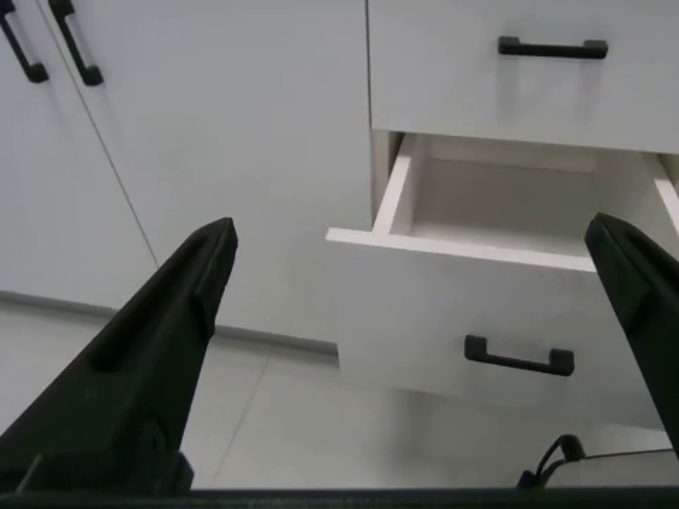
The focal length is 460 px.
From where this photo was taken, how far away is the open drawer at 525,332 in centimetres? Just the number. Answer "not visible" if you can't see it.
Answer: 41.7
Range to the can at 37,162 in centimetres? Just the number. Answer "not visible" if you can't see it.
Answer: not visible
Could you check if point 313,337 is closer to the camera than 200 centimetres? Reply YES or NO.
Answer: YES
